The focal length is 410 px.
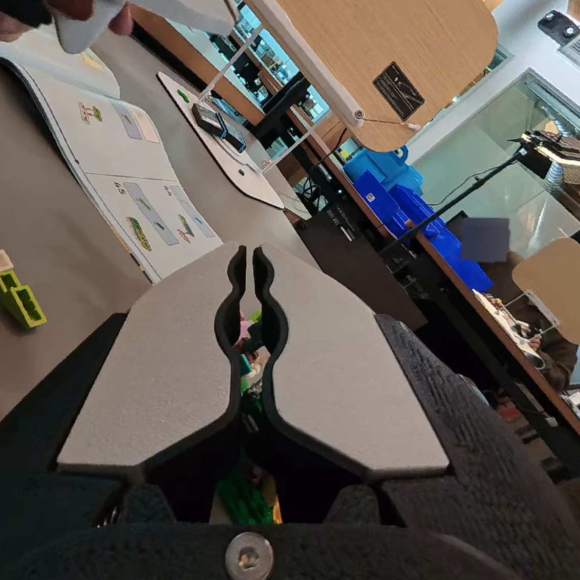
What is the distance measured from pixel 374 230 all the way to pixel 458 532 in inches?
76.95

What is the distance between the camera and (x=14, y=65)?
226 millimetres

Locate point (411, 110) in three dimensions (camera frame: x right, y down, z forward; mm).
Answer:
(161, -246, 568)

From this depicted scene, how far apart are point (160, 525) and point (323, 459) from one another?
0.026m

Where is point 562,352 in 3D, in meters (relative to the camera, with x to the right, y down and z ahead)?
(1.289, 0.294, 2.122)

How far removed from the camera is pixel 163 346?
8.5cm

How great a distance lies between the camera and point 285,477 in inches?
3.02

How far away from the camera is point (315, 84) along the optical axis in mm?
534

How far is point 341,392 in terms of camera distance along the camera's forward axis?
7.8 centimetres

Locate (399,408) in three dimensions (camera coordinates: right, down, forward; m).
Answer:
(0.019, 0.021, 0.076)

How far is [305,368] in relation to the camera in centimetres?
8.3

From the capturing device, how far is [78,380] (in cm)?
7.6

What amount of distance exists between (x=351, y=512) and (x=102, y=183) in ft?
0.816

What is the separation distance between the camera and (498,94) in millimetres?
3760

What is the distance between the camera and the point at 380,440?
71 millimetres
